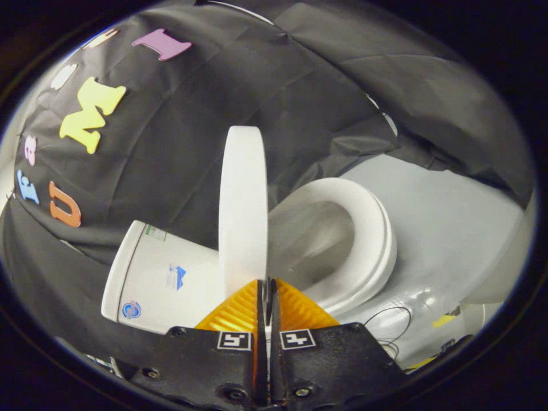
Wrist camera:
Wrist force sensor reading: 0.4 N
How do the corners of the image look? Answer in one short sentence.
The corners are dark because of the round wide-angle view.
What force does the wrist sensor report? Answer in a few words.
0.4 N
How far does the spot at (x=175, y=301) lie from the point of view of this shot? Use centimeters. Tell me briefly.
That's 34cm.
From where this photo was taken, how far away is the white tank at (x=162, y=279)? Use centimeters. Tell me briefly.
That's 36cm.
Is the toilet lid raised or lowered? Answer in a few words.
It is raised.
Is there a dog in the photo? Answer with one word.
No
